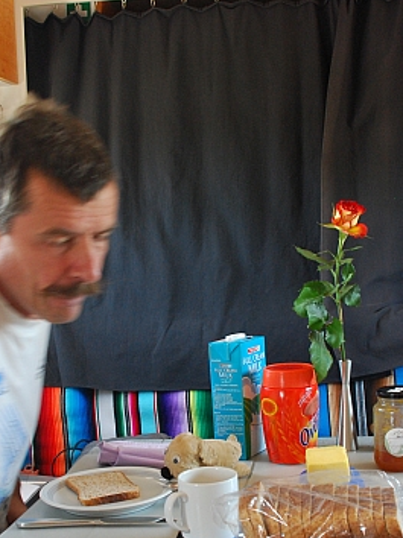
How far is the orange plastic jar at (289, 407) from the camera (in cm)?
140.2
